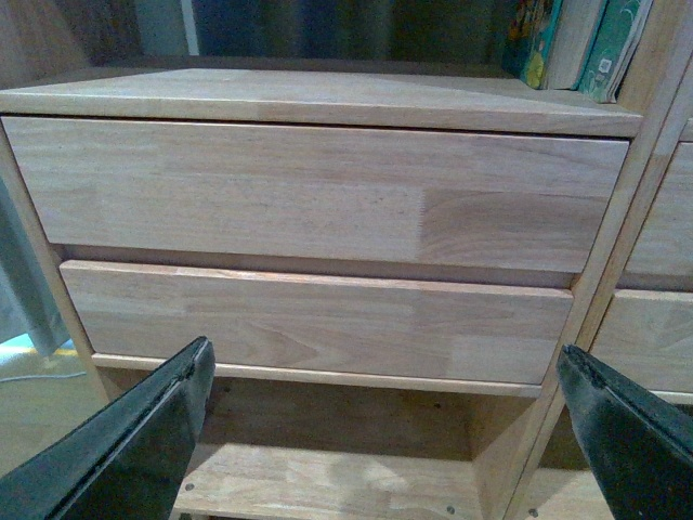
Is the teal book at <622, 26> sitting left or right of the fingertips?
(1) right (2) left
1
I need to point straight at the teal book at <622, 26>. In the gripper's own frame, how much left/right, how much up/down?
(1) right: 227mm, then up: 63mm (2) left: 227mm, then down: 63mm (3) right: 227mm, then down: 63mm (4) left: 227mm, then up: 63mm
1
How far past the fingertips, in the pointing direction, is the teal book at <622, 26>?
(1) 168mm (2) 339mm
2
